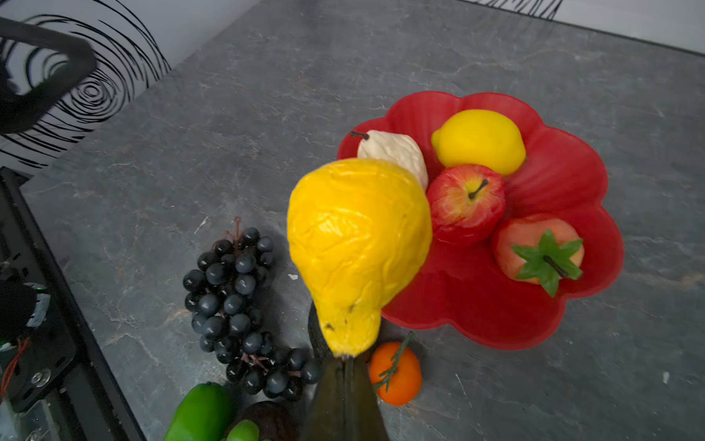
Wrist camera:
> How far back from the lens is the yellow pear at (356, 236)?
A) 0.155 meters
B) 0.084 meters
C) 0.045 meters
B
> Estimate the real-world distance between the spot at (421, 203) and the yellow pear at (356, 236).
0.028 meters
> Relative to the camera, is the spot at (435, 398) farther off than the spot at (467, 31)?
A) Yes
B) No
B
